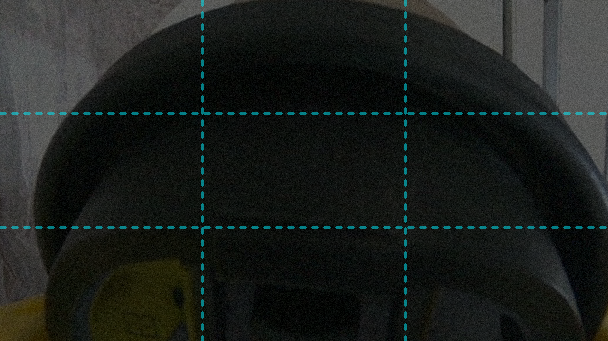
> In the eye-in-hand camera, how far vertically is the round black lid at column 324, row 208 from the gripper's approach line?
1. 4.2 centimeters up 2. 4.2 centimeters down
1.
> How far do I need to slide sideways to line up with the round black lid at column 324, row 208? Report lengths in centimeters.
0.1 centimeters right
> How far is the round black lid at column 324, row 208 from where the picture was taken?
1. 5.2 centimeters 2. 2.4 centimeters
1.
